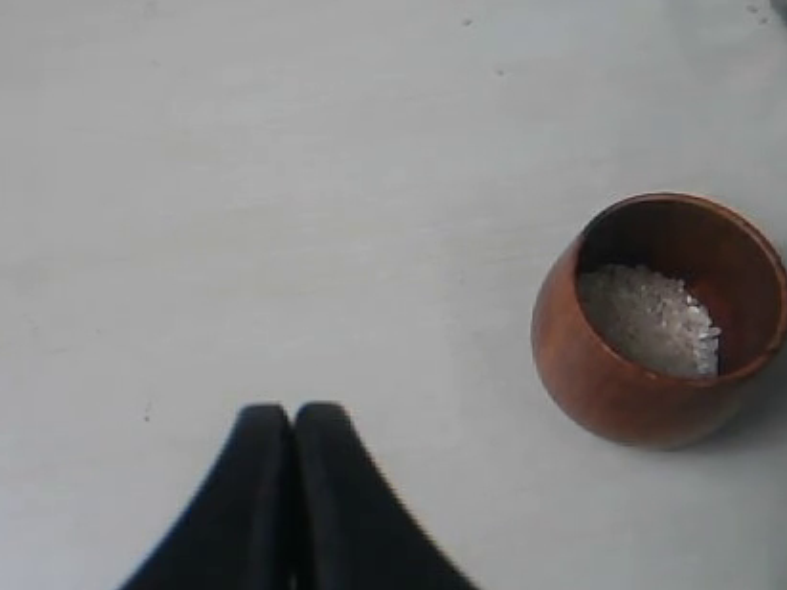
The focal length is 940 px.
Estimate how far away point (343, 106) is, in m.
0.435
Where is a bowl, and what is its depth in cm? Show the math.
Position in the image: (690, 238)
Opposite edges: (584, 428), (731, 210)
Span in pixels = sqrt((731 - 584)**2 + (428 - 210)**2) = 263 px
Real span ~ 8.9 cm
Depth = focal length * real span / span in pixels = 940 * 8.9 / 263 = 31.8 cm
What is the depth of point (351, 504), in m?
0.089
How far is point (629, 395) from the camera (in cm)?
29.8
